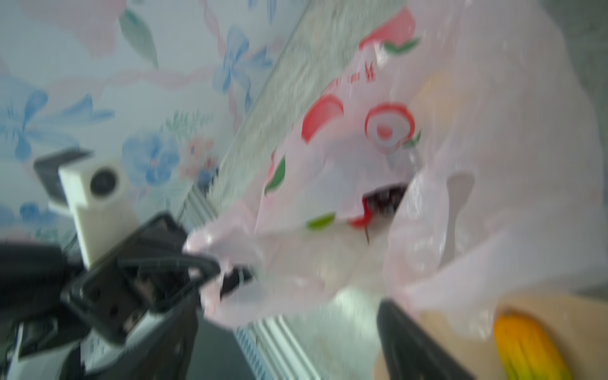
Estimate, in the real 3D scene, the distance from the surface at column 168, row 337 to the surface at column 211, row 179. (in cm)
It's about 60.7cm.
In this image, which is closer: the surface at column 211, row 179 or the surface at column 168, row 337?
That would be the surface at column 168, row 337.
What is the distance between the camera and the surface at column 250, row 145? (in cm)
Maybe 55.5cm.
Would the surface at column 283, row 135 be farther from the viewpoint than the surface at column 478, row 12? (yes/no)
Yes
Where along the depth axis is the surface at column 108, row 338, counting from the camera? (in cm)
Maybe 17.3cm.
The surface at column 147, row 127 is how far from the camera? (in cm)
The camera is 49.8cm from the surface at column 147, row 127.
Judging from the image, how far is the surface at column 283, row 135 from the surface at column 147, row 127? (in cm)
Roughly 31.6cm in a straight line.
